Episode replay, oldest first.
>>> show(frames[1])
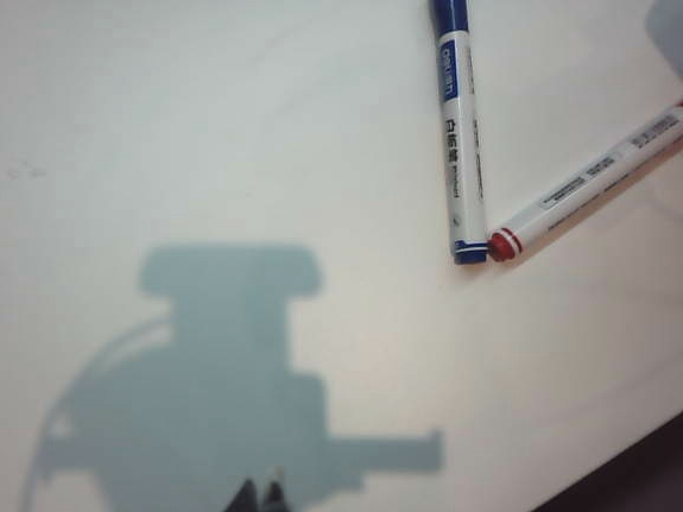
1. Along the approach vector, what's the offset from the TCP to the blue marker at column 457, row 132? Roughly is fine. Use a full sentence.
Along where the gripper points, the separation between its tips and the blue marker at column 457, row 132 is 20 cm.
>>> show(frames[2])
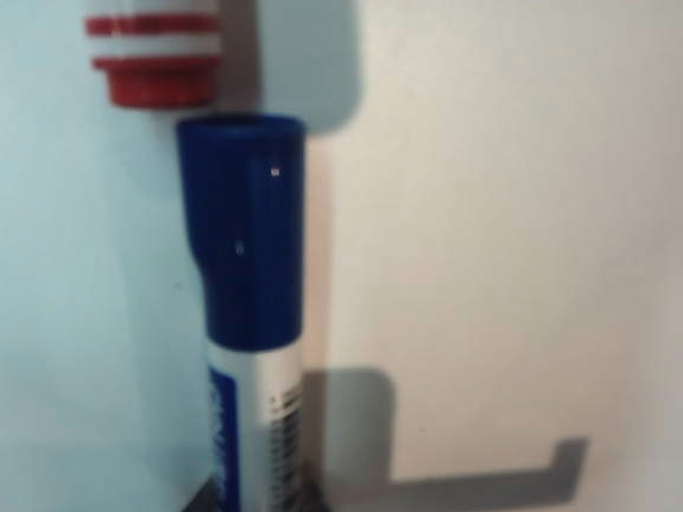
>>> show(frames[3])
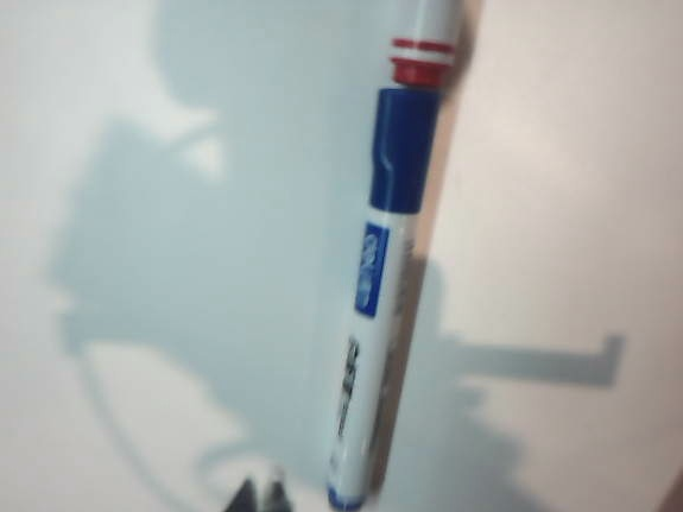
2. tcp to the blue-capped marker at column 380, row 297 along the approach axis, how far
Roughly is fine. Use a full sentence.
To be level with the blue-capped marker at column 380, row 297, the gripper must still advance 7 cm.
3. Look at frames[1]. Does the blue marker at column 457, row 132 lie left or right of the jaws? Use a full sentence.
Relative to my fingers, the blue marker at column 457, row 132 is on my right.
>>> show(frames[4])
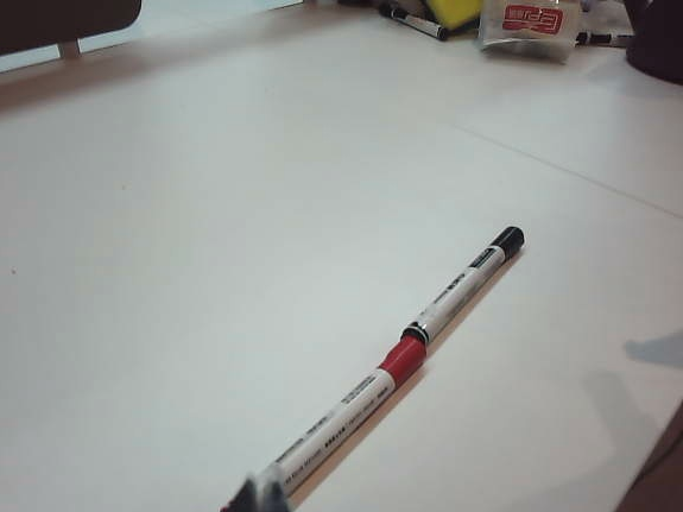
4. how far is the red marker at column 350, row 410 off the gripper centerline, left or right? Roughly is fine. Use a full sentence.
The left-right offset of the red marker at column 350, row 410 with respect to the end effector is 3 cm right.
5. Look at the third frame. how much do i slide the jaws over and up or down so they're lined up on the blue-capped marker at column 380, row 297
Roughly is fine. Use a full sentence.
Lining up the fingers on the blue-capped marker at column 380, row 297 means moving them 3 cm right and 0 cm up.
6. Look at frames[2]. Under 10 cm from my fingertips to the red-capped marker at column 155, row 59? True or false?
True.
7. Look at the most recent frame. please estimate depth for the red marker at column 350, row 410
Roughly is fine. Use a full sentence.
The estimated depth of the red marker at column 350, row 410 from the camera is 27 cm.
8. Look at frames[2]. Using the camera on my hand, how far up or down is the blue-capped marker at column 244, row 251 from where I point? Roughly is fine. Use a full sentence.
Measured in the wrist cam image, the blue-capped marker at column 244, row 251's vertical distance from the end effector's aim line is 5 cm up.
